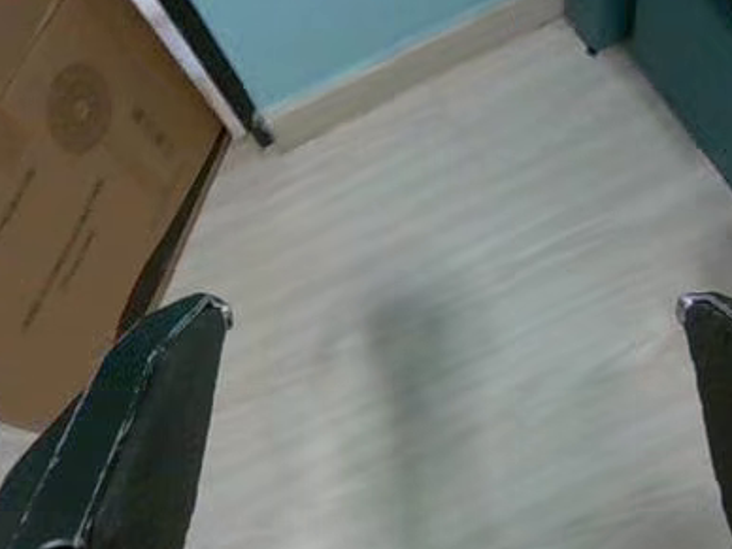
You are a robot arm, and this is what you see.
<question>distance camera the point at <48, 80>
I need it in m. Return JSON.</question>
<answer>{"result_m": 0.708}</answer>
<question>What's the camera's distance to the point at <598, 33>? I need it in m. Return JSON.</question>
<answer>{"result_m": 0.907}</answer>
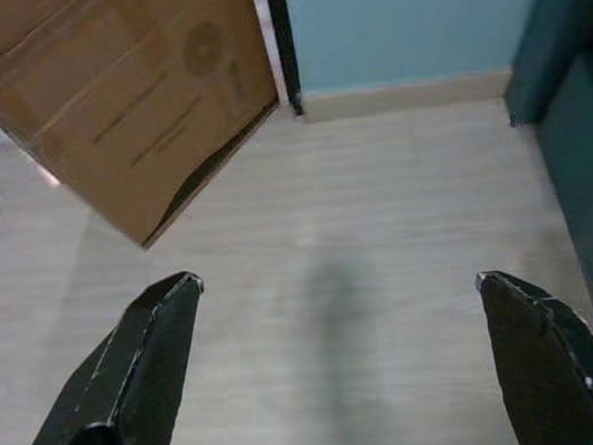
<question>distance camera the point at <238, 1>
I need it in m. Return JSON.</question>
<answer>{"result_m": 0.769}</answer>
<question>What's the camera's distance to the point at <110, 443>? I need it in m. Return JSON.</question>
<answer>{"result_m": 0.066}</answer>
